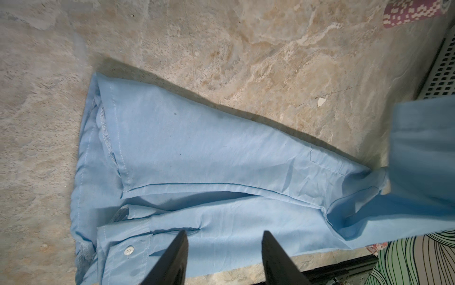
Q: Moving the blue cloth @ column 179, row 165 toward the pale button @ column 128, row 250: up or down, as seen in the picture?
A: down B: up
A: A: down
Q: which way from the pale button @ column 128, row 250 are the jaws in the image, right or left?
A: right B: left
A: A: right
Q: hey, is the blue cloth @ column 179, row 165 to the right of the gripper right now?
A: No B: Yes
A: A: No
